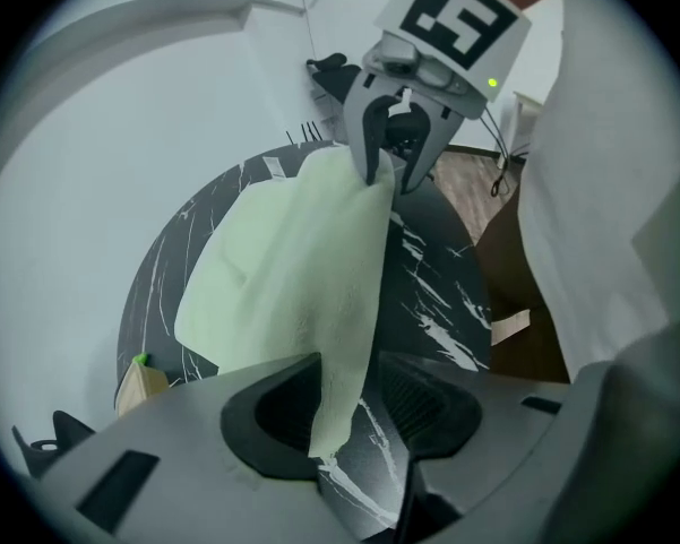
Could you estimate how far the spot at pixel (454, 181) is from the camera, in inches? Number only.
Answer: 44.3
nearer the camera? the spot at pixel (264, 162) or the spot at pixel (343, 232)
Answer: spot at pixel (343, 232)
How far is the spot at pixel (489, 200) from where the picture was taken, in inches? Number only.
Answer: 38.5
